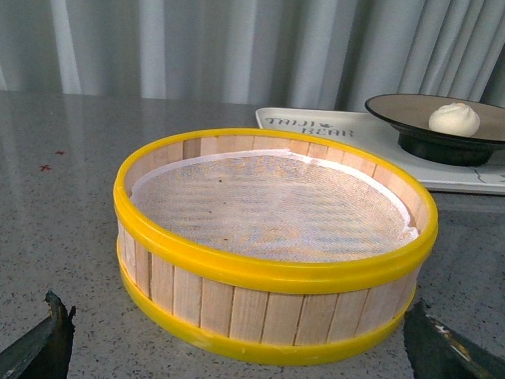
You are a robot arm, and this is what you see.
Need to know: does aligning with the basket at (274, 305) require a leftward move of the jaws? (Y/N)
N.

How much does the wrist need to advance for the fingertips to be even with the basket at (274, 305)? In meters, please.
That'd be 0.080 m.

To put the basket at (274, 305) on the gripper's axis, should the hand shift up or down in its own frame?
Move down.

